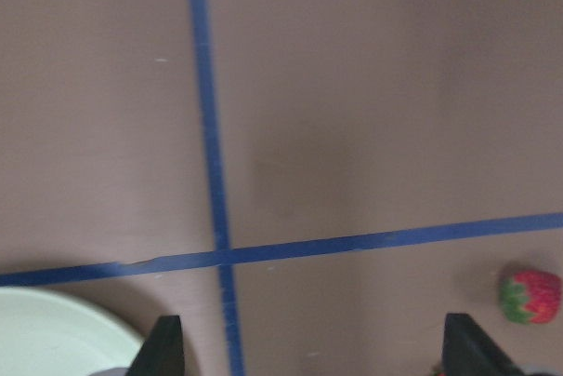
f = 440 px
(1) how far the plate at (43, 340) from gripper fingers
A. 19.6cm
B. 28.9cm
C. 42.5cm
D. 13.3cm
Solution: A
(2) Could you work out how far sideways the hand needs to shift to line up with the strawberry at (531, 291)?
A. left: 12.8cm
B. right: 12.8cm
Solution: B
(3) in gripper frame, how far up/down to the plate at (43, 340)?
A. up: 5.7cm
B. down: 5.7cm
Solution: B
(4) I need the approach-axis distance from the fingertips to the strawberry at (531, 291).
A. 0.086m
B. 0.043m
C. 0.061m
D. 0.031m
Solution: A
